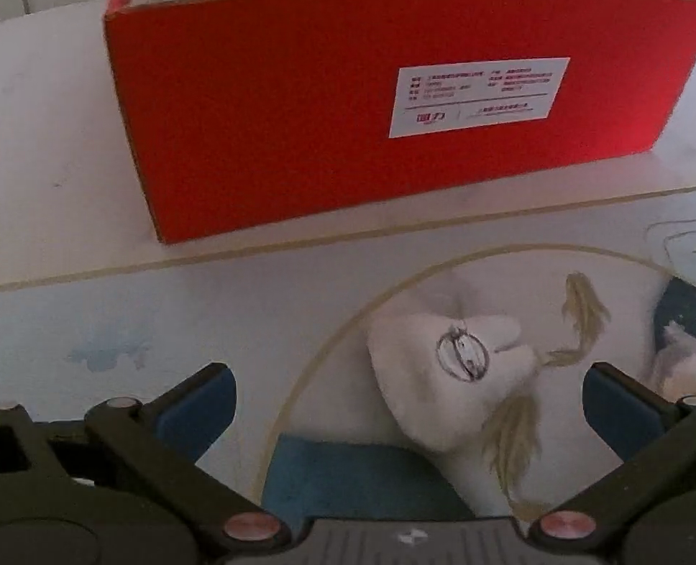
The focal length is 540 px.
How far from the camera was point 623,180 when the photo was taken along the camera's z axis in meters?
0.262

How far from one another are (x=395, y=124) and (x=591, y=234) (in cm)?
10.9

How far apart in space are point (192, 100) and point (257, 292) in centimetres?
7.9

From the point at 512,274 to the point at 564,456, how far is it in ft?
0.272

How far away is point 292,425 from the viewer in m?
0.179

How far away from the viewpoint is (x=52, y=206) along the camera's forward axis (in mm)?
238

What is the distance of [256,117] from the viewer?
18.4cm

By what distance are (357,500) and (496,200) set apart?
0.506 ft

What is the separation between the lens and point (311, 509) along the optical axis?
0.161m

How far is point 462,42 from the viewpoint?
0.181 meters

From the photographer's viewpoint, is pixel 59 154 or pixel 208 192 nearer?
pixel 208 192

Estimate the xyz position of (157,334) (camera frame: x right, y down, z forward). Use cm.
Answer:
(-7.3, 2.1, 19.8)

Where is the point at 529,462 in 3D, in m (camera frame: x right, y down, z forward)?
(0.061, 0.063, 0.171)

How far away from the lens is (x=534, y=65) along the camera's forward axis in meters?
0.199

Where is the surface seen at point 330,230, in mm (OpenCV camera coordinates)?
(-8, -22, 233)

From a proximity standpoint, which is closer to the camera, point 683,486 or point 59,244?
point 683,486

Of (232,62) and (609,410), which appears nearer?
(609,410)

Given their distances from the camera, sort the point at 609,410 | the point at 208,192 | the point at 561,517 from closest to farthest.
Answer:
the point at 561,517 < the point at 609,410 < the point at 208,192

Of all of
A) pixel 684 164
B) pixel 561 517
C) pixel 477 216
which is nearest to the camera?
pixel 561 517

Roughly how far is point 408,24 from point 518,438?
0.149m

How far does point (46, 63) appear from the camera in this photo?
0.321m

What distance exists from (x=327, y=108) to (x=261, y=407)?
11.0cm

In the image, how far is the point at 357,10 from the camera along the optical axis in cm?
15.9
